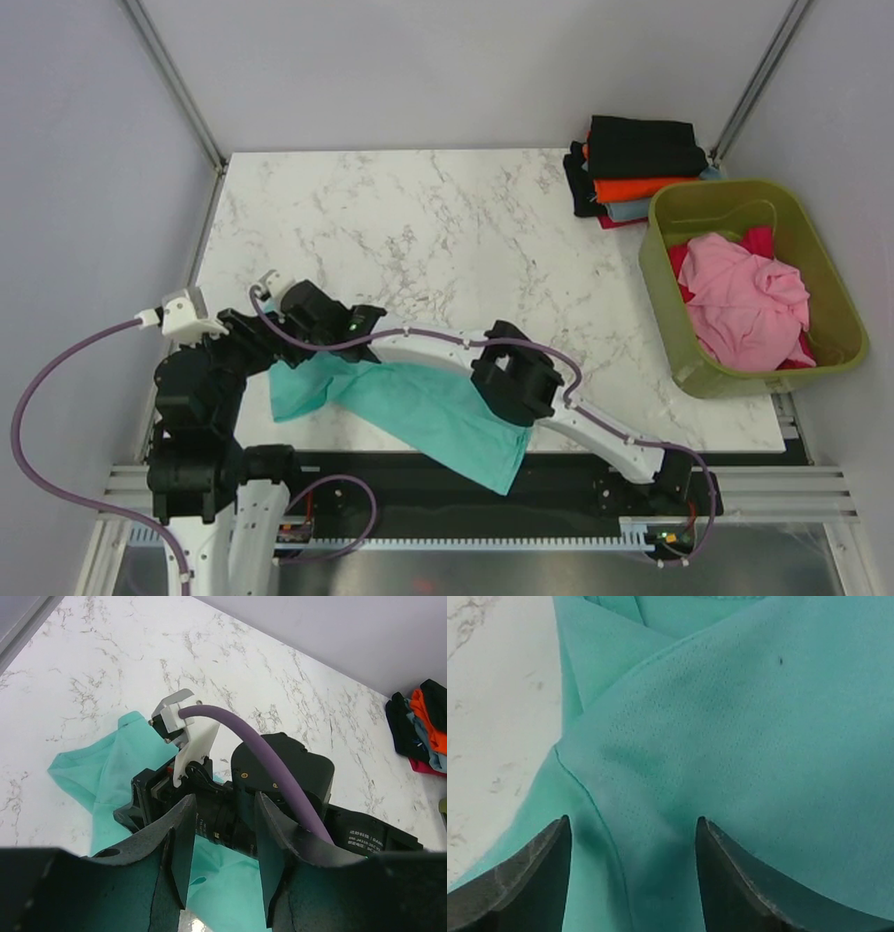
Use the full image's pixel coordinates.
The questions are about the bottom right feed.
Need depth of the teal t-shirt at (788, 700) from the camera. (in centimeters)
15.3

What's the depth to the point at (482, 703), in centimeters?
19.4

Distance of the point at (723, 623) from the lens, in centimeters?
15.1

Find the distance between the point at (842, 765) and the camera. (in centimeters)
14.9

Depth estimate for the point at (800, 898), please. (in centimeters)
8.6

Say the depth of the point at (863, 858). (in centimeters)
14.7

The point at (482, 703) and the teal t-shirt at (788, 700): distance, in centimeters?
13.0

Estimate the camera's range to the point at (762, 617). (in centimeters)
15.1

